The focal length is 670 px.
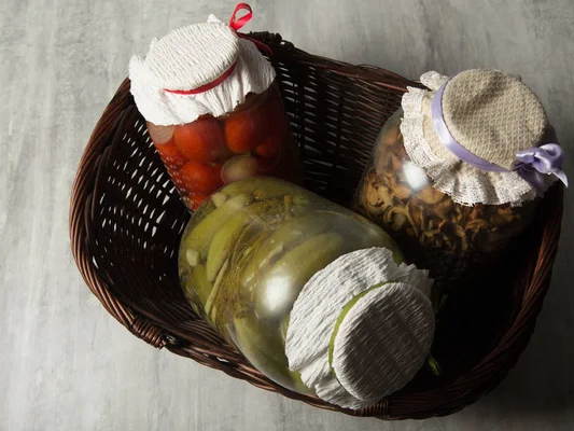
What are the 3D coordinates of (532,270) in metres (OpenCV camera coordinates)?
(0.22, 0.05, 0.59)

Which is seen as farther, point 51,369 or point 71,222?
point 51,369

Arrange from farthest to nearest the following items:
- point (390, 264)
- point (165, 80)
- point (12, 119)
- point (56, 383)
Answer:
point (12, 119), point (56, 383), point (165, 80), point (390, 264)

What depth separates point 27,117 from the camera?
3.02 feet

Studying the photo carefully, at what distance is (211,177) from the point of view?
682 millimetres

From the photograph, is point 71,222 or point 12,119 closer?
point 71,222

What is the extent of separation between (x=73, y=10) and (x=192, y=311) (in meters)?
0.52

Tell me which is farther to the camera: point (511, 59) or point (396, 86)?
point (511, 59)

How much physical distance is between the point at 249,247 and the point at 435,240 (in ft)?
0.56

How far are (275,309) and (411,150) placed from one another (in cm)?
17

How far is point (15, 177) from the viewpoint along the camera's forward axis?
89 cm

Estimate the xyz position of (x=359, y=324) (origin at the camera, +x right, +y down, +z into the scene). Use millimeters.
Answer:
(50, 76, 465)

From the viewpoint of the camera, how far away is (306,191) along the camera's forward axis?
0.65 m

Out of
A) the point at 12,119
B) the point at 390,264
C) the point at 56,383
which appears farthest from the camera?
the point at 12,119

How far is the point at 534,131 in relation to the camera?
52cm

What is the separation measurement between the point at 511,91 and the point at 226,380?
436 millimetres

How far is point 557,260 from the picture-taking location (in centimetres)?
75

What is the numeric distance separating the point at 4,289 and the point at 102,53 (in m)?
0.35

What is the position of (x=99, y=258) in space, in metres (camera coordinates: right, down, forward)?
(-0.18, 0.04, 0.64)

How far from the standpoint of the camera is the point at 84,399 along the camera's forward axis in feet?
2.49

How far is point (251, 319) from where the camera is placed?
0.54m

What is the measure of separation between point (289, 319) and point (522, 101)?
0.83 ft

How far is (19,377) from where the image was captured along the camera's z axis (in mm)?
785
